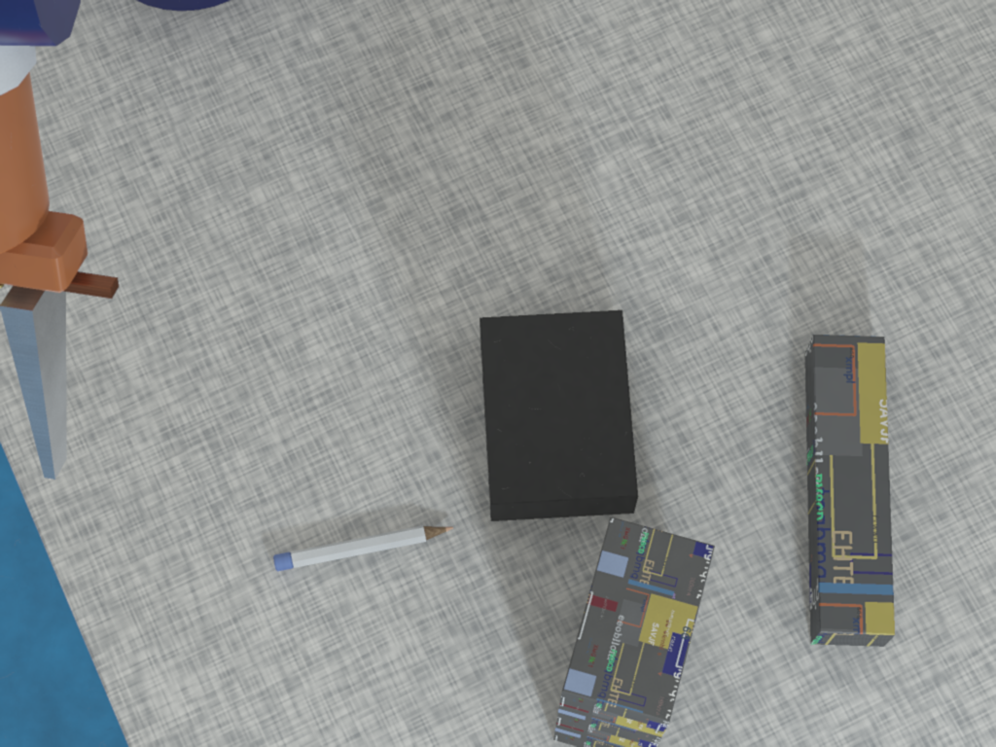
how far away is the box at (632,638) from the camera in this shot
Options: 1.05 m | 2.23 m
1.05 m
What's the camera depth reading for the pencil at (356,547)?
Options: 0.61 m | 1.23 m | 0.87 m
1.23 m
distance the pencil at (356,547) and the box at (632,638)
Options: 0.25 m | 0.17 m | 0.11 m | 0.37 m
0.25 m
